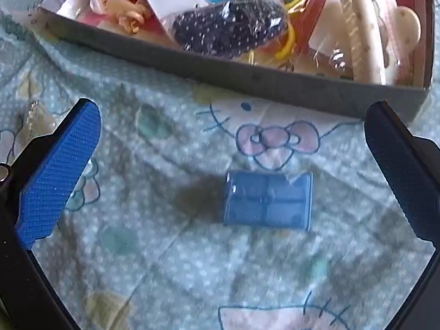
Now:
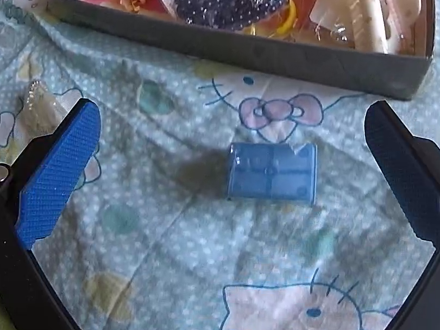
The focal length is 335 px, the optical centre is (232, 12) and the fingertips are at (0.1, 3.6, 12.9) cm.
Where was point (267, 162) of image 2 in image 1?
[262, 191]
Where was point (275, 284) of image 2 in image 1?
[269, 306]
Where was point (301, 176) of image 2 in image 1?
[296, 205]
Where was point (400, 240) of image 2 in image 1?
[392, 266]
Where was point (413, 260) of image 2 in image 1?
[404, 285]
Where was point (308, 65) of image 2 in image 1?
[306, 92]
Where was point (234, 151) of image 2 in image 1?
[231, 179]
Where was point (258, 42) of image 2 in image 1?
[256, 69]
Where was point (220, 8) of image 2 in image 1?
[218, 34]
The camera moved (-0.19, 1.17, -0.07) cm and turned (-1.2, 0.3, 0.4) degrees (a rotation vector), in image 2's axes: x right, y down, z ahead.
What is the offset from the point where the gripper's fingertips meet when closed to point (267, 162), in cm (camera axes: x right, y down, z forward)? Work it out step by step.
In image 1: (262, 191)
Lens distortion: too large to triangulate
Depth by eye ≈ 14.9 cm
Right of the camera ≈ 1.7 cm
Down from the camera ≈ 7.2 cm
Offset = (right, down, depth) - fingertips = (1.7, 7.2, 14.9) - (0.1, 3.6, 12.9) = (1.6, 3.6, 2.0) cm
Is that point where the fingertips would close? no
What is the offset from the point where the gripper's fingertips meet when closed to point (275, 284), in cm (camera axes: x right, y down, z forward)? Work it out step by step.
In image 1: (269, 306)
Lens distortion: too large to triangulate
Depth by eye ≈ 12.1 cm
Right of the camera ≈ 2.1 cm
Down from the camera ≈ 13.2 cm
Offset = (right, down, depth) - fingertips = (2.1, 13.2, 12.1) - (0.1, 3.6, 12.9) = (2.0, 9.6, -0.8) cm
Is that point where the fingertips would close? no
